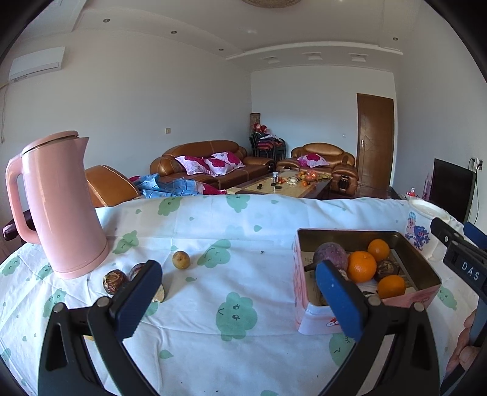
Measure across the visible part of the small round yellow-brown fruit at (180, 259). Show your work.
Physical size ≈ 2.8 cm
Endpoints: (179, 250), (182, 269)
Apparent size = √((182 − 179)² + (269 − 250)²) = 19 px
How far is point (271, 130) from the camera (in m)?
4.269
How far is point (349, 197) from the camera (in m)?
2.804
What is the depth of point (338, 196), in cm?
281.4
